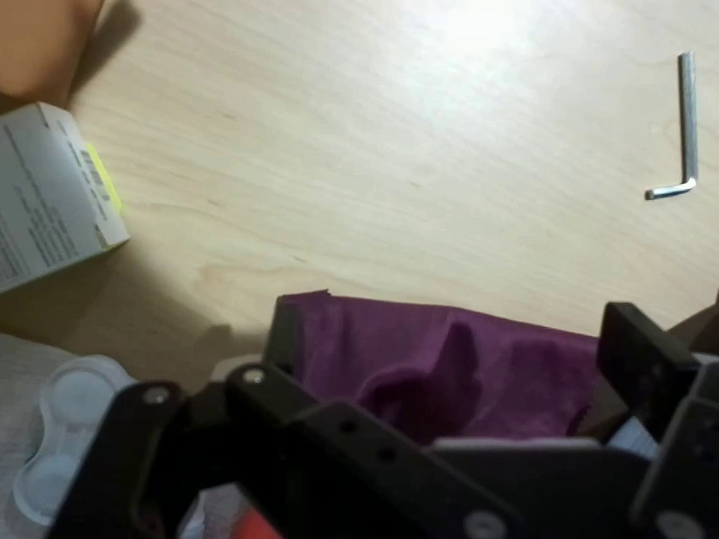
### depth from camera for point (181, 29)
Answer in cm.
roughly 20.6 cm

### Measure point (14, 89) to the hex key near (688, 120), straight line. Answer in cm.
roughly 25.9 cm

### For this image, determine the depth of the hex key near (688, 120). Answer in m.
roughly 0.237 m

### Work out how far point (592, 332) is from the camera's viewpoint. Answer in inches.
roughly 9.8 in

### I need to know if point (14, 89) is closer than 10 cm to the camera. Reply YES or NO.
NO

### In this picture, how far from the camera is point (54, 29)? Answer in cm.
roughly 18.0 cm

